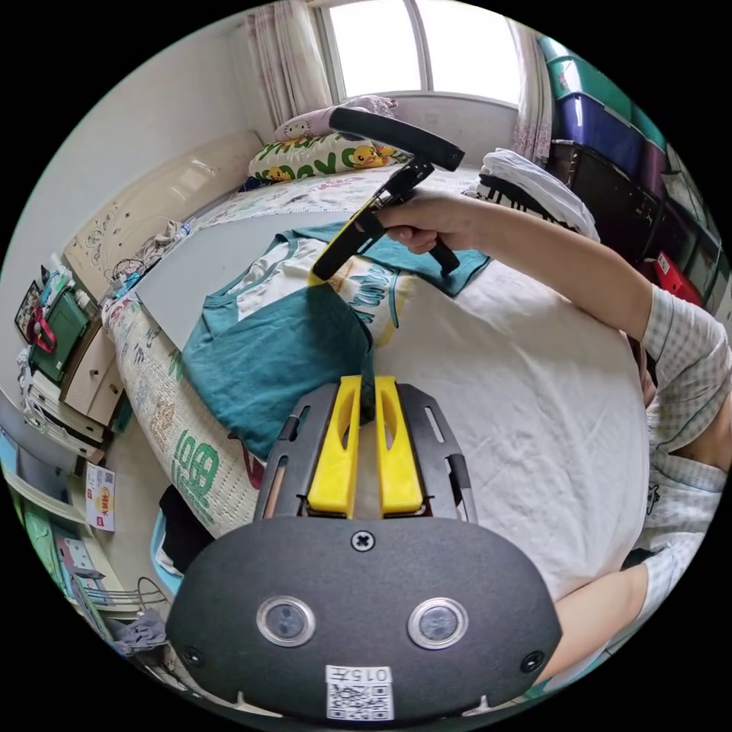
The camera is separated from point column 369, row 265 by 13.7 in.
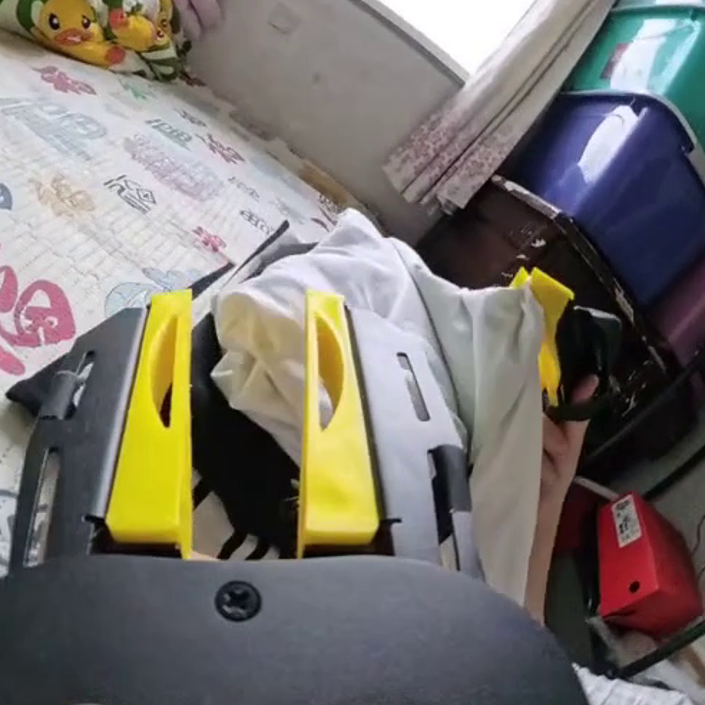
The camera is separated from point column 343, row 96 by 49.1 in.
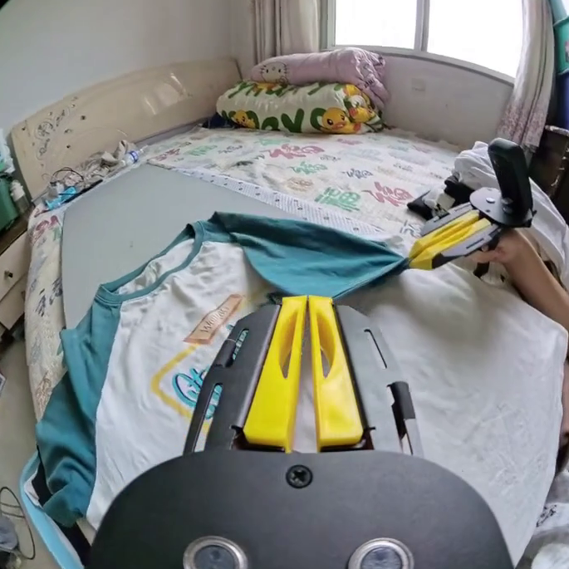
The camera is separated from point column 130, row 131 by 62.8 in.
